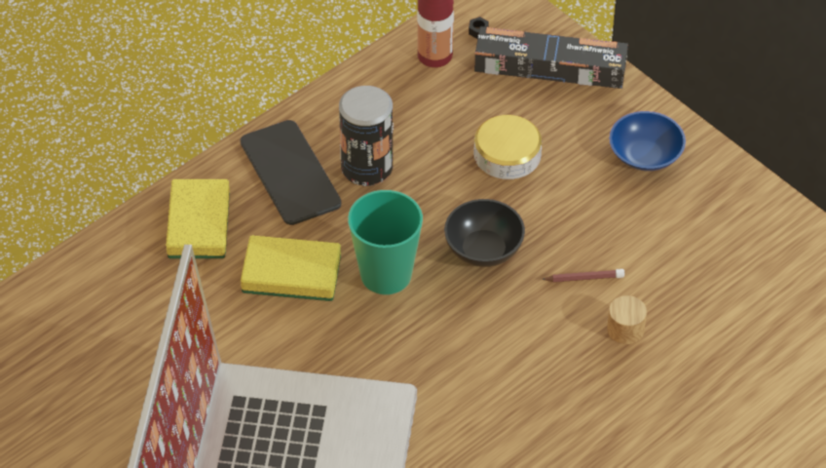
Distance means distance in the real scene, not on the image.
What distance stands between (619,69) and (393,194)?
402 mm

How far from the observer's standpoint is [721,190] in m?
3.081

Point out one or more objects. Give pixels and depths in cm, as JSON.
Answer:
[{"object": "cup", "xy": [385, 239], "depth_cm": 299.2}, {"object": "can", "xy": [366, 136], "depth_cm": 300.7}]

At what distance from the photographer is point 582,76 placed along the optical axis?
3184 millimetres

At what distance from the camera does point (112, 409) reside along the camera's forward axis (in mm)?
2867

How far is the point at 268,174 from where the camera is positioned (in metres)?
3.087

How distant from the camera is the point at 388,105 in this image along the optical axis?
3.007 meters

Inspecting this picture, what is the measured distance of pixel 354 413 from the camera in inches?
112.17

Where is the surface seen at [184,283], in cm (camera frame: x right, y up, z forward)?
(-25.2, -5.4, 270.8)

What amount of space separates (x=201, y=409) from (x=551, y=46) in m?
0.721

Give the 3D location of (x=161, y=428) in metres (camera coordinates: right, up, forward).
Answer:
(-0.271, -0.209, 2.638)

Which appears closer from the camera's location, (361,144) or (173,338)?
(173,338)

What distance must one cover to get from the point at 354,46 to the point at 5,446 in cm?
177.2

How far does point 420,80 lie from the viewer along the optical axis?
10.501ft

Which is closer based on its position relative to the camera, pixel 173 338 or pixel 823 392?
pixel 173 338

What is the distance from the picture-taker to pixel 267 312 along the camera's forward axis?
2958mm

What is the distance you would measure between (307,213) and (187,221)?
5.89 inches

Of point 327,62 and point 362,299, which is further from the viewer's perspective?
point 327,62
